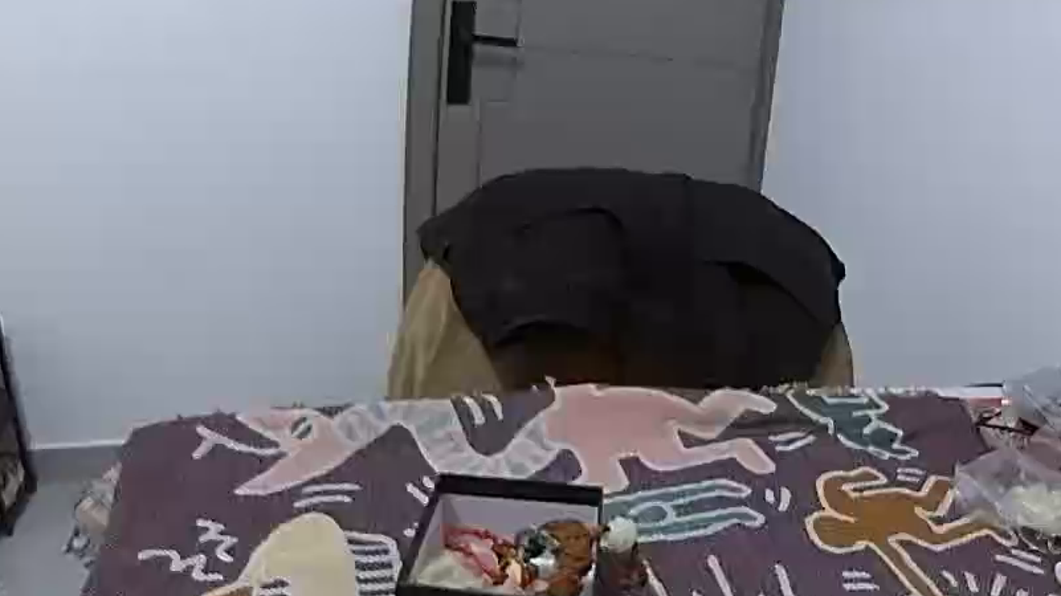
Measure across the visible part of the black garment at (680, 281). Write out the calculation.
Physical size ≈ 47.2 cm
Opposite edges: (428, 257), (836, 296)
Size in the image = √((836 - 428)² + (296 - 257)²) = 410 px
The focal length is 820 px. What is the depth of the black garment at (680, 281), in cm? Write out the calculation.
Depth = focal length × physical size / size in the image = 820 × 47.2 / 410 = 94.4 cm
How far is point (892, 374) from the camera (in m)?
1.582
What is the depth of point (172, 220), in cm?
161.6
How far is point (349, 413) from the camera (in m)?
0.646
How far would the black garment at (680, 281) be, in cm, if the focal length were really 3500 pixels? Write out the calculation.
Depth = focal length × physical size / size in the image = 3500 × 47.2 / 410 = 402.9 cm
